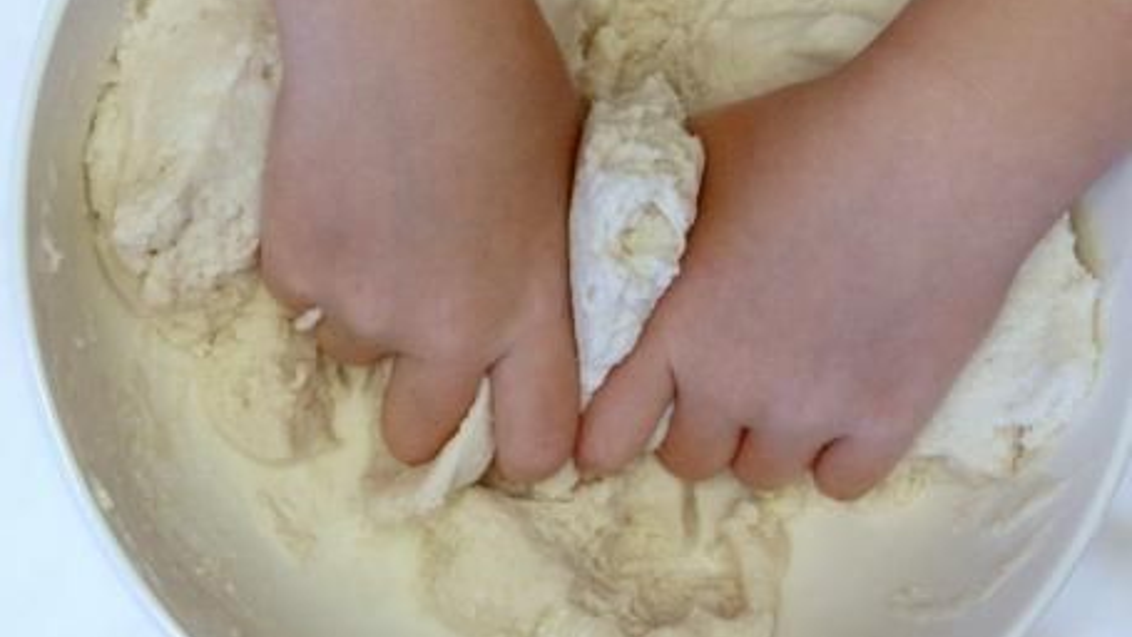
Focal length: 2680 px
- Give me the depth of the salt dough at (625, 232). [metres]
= 0.550
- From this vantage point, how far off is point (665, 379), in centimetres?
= 56.9
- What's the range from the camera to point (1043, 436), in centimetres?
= 56.1
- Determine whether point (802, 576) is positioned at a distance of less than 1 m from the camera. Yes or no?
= Yes
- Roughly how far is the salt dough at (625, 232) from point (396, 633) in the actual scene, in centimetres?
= 9.8
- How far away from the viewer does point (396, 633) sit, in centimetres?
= 56.9
